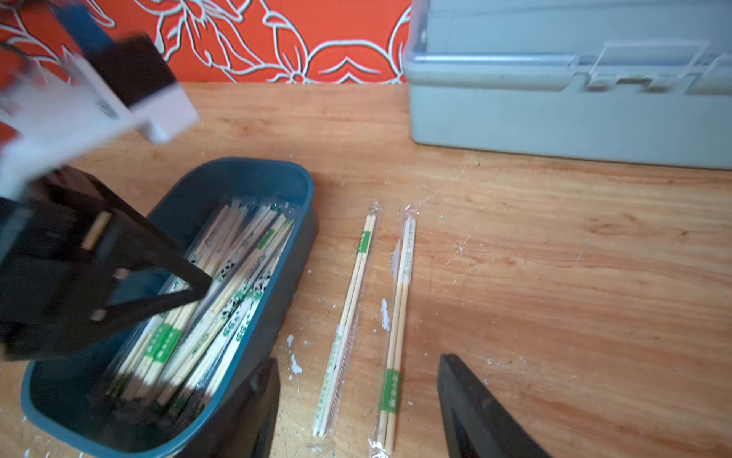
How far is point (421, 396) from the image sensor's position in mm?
201

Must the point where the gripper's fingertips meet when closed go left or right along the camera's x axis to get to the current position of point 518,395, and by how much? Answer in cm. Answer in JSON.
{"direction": "right", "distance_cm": 12.1}

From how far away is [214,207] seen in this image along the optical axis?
1.074 feet

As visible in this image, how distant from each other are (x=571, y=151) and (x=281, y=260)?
0.350 m

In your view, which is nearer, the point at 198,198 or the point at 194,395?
the point at 194,395

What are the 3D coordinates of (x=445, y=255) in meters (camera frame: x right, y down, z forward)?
(0.091, 0.031, 0.269)

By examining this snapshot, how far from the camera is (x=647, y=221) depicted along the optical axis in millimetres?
262

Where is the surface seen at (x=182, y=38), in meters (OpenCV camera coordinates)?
(-0.396, -0.387, 0.576)

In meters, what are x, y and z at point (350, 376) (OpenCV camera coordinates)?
(-0.007, 0.119, 0.214)

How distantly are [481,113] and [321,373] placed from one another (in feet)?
1.008

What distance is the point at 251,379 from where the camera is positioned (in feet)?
0.262

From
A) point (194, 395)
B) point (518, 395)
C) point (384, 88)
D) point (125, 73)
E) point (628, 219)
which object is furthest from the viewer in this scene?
point (384, 88)

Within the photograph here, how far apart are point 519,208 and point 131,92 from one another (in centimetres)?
34.7

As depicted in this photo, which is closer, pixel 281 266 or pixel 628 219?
pixel 281 266

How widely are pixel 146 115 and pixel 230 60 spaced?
55.2 centimetres

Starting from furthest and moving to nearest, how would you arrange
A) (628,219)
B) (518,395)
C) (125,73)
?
(628,219), (518,395), (125,73)

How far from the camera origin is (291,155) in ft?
1.326

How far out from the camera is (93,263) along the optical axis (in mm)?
138

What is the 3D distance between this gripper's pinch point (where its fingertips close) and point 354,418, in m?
0.136

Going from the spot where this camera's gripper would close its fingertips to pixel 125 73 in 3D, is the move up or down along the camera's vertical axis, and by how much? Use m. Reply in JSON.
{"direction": "up", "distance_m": 0.126}

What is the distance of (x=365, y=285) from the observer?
0.854 ft

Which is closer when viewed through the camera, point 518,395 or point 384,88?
point 518,395

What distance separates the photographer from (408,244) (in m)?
0.278

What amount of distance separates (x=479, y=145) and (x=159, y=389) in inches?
16.47

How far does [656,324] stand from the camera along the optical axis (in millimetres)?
209

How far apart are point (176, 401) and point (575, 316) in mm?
346

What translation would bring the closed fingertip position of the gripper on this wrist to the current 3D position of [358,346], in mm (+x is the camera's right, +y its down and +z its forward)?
(-1, 51, 132)
